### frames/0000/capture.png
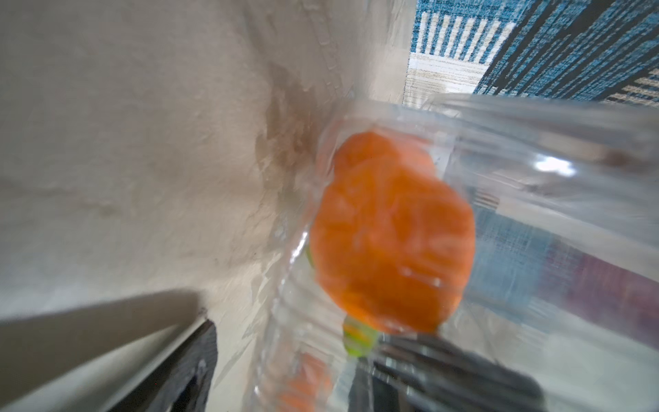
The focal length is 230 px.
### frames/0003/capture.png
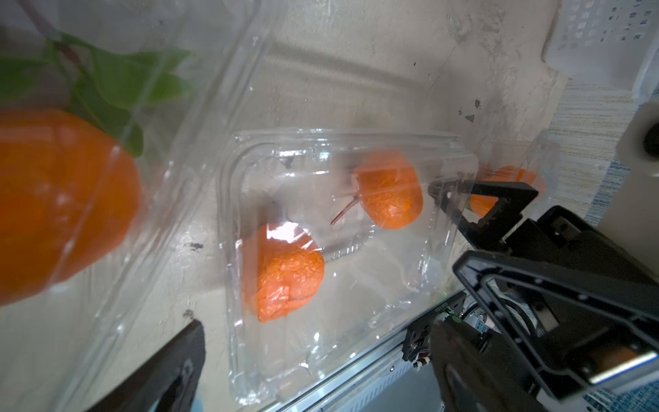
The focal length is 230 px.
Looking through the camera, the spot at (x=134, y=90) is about 9.7 centimeters away.
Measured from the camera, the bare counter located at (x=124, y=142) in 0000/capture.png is 4.8 centimeters away.
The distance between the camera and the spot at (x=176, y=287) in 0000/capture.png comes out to 7.7 centimeters.
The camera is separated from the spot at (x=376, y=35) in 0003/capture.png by 16.6 centimeters.
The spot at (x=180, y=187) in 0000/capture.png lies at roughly 6.4 centimeters from the camera.
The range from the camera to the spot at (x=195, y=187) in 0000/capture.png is 6.9 centimeters.
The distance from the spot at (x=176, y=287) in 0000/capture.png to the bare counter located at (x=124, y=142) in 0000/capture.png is 4.9 centimeters.
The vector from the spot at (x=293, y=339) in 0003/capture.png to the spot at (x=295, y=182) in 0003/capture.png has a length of 14.6 centimeters.
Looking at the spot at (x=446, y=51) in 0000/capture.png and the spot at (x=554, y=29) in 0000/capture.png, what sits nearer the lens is the spot at (x=554, y=29) in 0000/capture.png.
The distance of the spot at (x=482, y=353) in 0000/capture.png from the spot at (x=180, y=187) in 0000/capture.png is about 78.5 centimeters.
